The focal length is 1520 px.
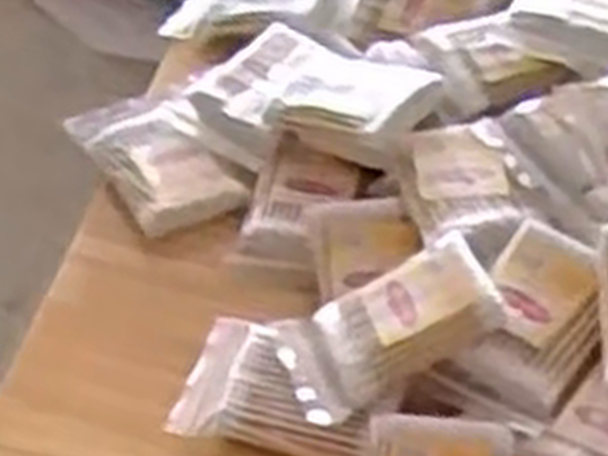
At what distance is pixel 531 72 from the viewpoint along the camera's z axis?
69.6 cm

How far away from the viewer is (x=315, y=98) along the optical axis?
69.3 centimetres

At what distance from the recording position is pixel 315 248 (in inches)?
25.95

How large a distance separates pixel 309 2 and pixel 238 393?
26.3cm

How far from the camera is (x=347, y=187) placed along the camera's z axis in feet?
2.318

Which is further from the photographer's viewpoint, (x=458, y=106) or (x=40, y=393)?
(x=458, y=106)

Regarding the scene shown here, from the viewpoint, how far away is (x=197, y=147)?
0.708 metres

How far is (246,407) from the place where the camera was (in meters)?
0.604

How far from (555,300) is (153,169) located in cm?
20.1

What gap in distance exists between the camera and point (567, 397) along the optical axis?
23.30 inches

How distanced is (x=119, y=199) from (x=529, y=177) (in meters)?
0.188

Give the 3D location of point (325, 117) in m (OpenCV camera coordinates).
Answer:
(0.010, -0.050, 0.685)

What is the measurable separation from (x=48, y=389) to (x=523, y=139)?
23.2 centimetres

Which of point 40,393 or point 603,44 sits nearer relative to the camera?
point 40,393

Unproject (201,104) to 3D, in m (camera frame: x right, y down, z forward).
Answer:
(-0.050, -0.060, 0.731)

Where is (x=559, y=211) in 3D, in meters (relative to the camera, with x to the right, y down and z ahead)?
(0.107, -0.007, 0.650)

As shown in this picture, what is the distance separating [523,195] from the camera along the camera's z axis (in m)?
0.654

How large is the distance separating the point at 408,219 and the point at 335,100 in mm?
70

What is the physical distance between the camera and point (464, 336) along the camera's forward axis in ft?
1.962

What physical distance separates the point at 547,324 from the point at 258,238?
0.145 m
